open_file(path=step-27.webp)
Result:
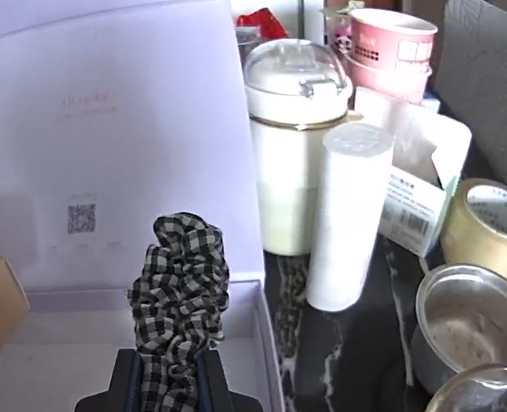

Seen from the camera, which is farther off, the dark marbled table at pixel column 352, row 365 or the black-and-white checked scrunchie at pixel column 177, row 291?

The dark marbled table.

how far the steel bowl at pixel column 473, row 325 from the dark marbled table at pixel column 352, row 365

About 4.0 inches.

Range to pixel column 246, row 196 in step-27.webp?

About 10.1 inches.

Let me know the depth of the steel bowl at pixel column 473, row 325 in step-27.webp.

About 10.6 inches.

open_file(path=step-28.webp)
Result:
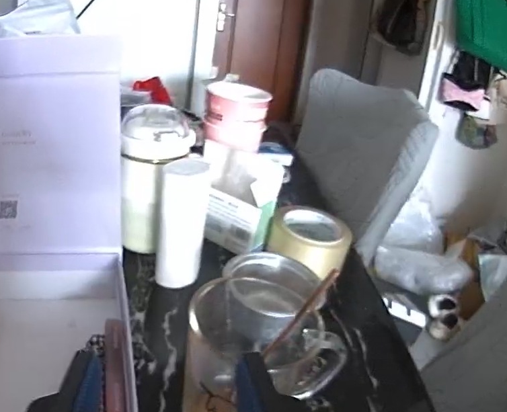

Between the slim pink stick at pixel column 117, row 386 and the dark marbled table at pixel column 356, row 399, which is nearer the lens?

The slim pink stick.

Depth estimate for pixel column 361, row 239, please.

About 24.3 inches.

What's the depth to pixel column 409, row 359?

About 15.8 inches.

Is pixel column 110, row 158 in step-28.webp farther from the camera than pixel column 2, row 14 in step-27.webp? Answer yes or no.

Yes.

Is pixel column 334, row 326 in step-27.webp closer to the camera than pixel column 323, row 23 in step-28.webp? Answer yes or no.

Yes.

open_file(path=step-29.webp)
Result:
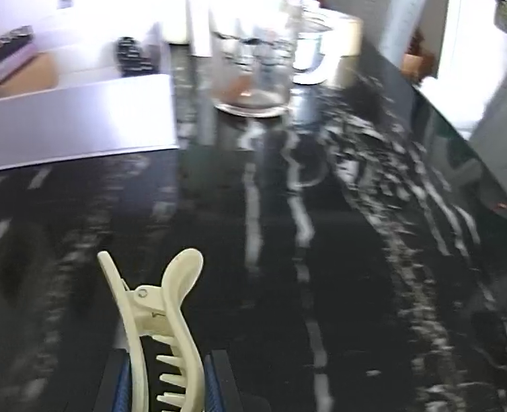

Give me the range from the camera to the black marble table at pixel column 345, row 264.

About 8.5 inches.

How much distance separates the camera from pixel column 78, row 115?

About 10.7 inches.

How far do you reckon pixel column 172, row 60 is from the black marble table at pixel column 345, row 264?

About 14.8 inches.

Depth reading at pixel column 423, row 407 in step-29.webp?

About 6.0 inches.

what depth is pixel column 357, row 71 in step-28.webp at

About 118.5 inches.

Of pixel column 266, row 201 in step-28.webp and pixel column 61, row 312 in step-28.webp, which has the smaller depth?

Pixel column 61, row 312 in step-28.webp.

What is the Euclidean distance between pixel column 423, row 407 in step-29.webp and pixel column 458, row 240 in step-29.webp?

About 4.8 inches.

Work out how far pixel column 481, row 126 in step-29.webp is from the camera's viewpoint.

About 21.2 inches.

